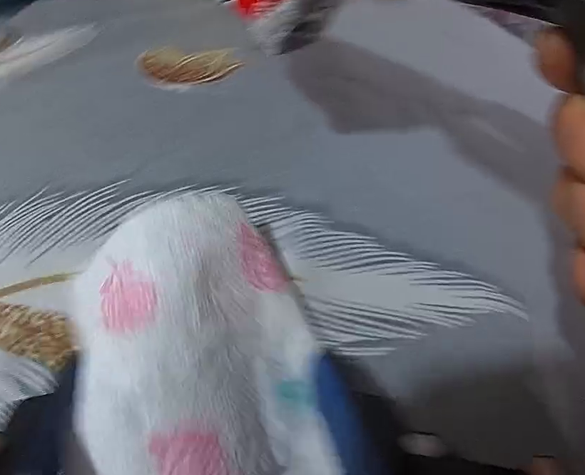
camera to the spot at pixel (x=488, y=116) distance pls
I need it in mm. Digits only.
246

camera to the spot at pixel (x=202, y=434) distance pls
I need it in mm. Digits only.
99

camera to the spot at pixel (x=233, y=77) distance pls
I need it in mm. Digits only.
227

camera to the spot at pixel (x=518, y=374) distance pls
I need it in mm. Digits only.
138

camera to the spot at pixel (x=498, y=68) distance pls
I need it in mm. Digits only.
302

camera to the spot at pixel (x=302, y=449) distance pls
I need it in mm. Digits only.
105

